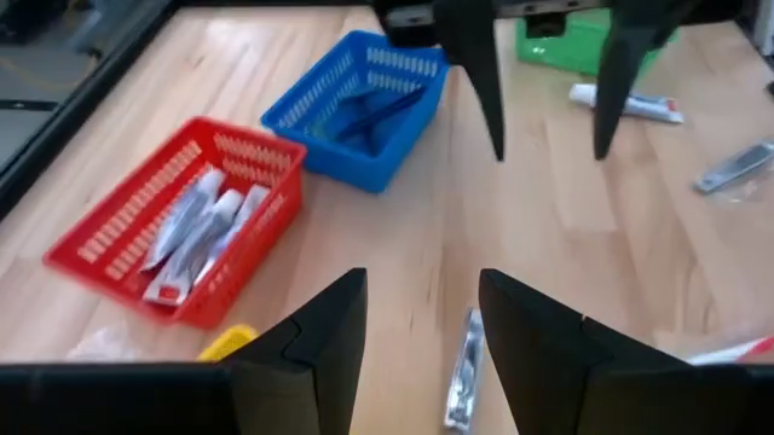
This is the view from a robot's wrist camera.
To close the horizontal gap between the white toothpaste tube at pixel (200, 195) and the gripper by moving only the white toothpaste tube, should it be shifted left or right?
right
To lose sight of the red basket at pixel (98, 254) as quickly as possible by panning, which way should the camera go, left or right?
right
